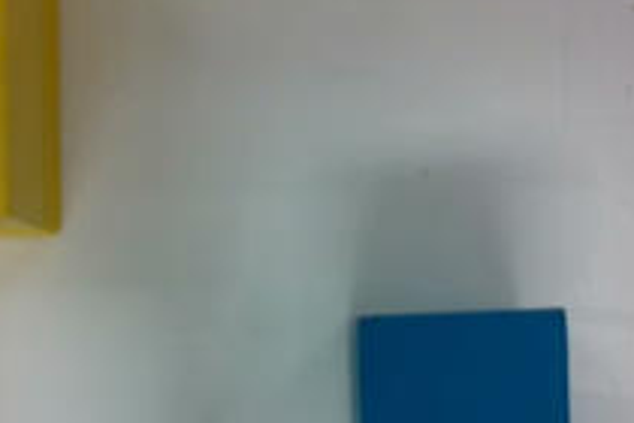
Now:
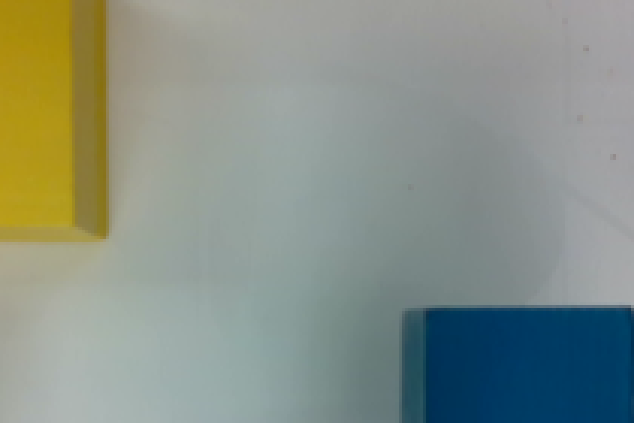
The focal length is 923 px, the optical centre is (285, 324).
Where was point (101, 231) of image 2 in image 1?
[51, 224]
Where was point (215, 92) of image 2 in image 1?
[189, 58]
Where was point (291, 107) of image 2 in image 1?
[279, 77]
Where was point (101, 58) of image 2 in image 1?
[49, 16]
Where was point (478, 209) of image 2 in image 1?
[501, 200]
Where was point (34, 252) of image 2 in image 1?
out of view
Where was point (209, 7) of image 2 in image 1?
out of view
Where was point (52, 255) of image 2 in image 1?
out of view
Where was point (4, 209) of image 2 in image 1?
out of view
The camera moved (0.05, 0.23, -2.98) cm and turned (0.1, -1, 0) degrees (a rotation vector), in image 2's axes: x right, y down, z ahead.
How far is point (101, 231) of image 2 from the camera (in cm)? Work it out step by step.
Same point in image 1: (51, 224)
Lens distortion: small
With the camera's turn undone = (51, 224) rotated by (-0.1, 1, 0) degrees = (68, 226)
Parallax in x = 68 − 101 = -33 px
Pixels from centre = 68 − 285 = -217 px
Depth = (focal length × move right − pixels from centre × move ahead) / parallax = (923 × 0.05 − (-217) × (-2.98)) / (-33) = (46.15 − 646.66) / (-33) = -600.51 / (-33) = 18.2 cm
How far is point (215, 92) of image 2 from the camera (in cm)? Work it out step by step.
Same point in image 1: (189, 58)
Lens distortion: small
With the camera's turn undone = (189, 58) rotated by (-0.1, 1, 0) degrees = (205, 60)
Parallax in y = 60 − 92 = -32 px
Pixels from centre = 60 − 324 = -264 px
Depth = (focal length × move down − pixels from centre × move ahead) / parallax = (923 × 0.23 − (-264) × (-2.98)) / (-32) = (212.29 − 786.72) / (-32) = -574.43 / (-32) = 18.0 cm
